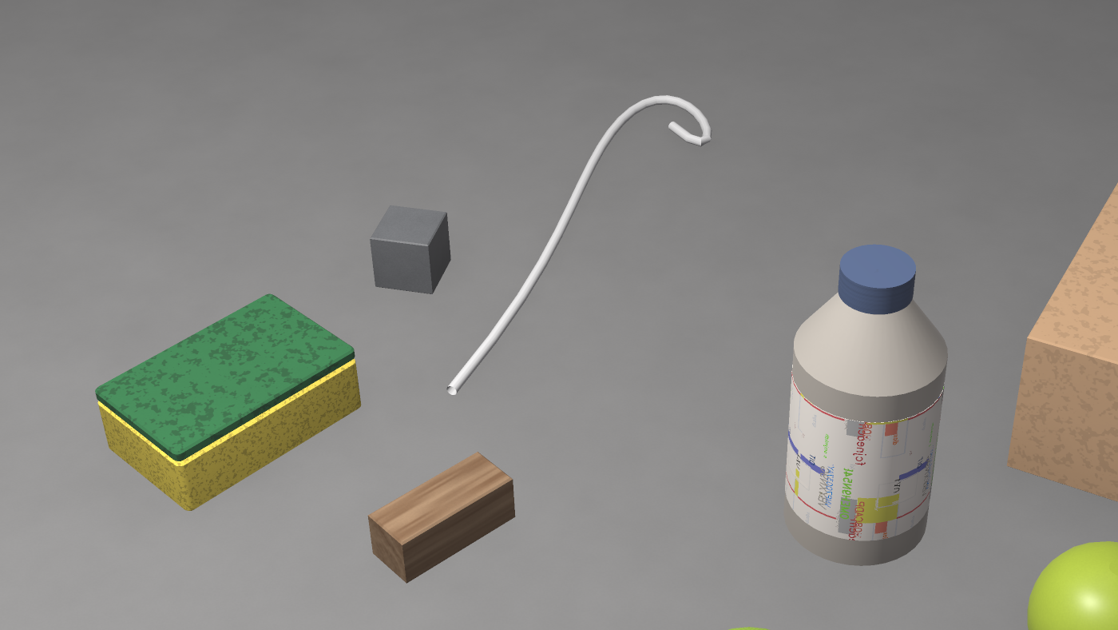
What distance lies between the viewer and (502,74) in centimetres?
112.0

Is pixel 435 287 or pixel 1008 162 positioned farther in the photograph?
pixel 1008 162

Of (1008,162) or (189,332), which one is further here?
(1008,162)

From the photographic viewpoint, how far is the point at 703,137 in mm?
1043

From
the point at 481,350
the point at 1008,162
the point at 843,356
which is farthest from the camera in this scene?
the point at 1008,162

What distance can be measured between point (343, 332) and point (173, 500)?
0.462ft

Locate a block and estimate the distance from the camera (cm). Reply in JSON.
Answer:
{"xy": [442, 516], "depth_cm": 76.7}

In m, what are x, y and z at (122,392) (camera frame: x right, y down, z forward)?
(-0.201, 0.035, 0.822)

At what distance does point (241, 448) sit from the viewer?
0.81 m

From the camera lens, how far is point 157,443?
0.80 meters

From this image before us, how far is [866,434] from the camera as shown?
725 millimetres

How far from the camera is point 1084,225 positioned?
968 millimetres

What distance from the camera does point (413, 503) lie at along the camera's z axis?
0.78 m

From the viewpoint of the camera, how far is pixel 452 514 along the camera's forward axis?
2.523 ft

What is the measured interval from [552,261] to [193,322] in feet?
0.63

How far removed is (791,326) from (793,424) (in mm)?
158

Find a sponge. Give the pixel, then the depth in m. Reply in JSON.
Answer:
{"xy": [228, 400], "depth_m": 0.815}

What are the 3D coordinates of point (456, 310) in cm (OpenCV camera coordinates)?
(-5.3, -0.2, 92.5)

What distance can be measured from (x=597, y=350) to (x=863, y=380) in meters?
0.21
